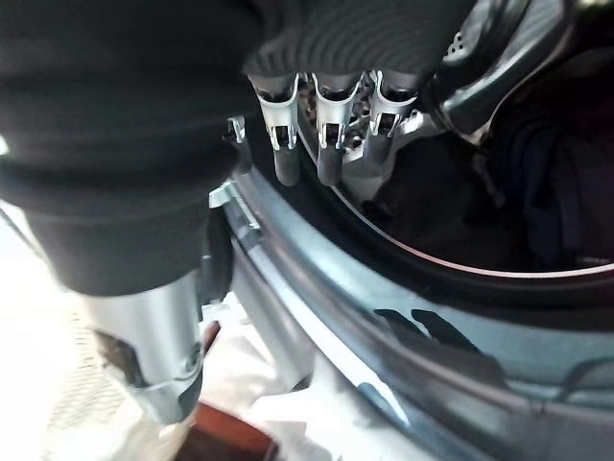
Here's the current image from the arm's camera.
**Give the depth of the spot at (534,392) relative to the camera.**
about 0.126 metres

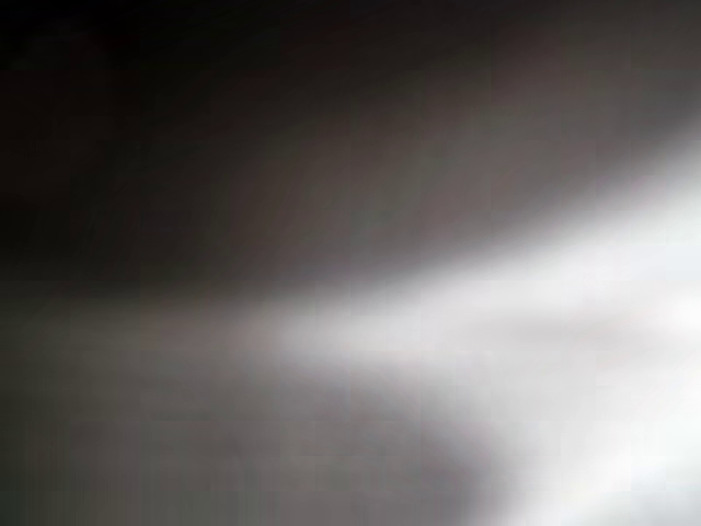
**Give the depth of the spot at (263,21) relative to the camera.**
about 0.070 metres

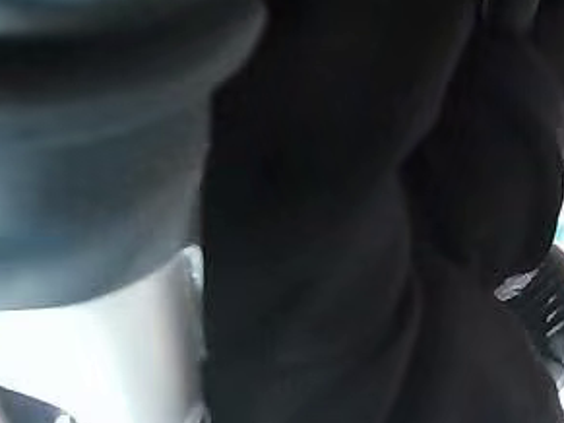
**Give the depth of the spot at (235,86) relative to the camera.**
about 0.091 metres

